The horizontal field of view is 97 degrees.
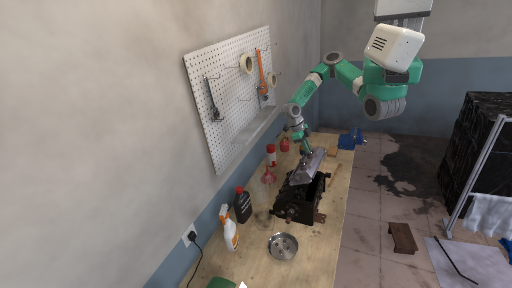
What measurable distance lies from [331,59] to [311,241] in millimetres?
915

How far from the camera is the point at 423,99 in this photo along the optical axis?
310.8 centimetres

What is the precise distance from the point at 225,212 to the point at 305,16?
7.447ft

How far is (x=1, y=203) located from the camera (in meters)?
0.490

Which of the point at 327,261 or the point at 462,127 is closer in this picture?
the point at 327,261

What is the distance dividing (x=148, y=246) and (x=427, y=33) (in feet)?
11.598

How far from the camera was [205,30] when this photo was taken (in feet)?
3.338

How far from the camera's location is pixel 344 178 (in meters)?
1.511

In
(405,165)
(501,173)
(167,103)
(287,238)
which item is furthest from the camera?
(405,165)

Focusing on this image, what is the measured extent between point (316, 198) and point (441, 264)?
1489 millimetres

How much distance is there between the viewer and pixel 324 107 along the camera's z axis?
3.745 m

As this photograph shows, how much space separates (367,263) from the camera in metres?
1.906

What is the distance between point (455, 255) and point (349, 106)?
227.6 cm

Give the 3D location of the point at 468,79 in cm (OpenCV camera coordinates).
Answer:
(261.1, -79.3, 280.1)

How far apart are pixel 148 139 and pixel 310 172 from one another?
28.09 inches

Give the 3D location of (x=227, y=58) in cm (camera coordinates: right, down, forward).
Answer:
(-14.5, -43.4, 115.7)

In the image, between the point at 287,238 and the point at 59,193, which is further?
the point at 287,238

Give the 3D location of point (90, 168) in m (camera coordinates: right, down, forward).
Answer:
(-0.469, 0.069, 0.646)

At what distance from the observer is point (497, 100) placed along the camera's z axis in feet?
6.401

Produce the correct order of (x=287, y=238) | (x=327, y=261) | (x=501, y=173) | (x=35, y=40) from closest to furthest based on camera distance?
(x=35, y=40) < (x=327, y=261) < (x=287, y=238) < (x=501, y=173)

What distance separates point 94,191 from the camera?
26.13 inches

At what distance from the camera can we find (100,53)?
0.634 m
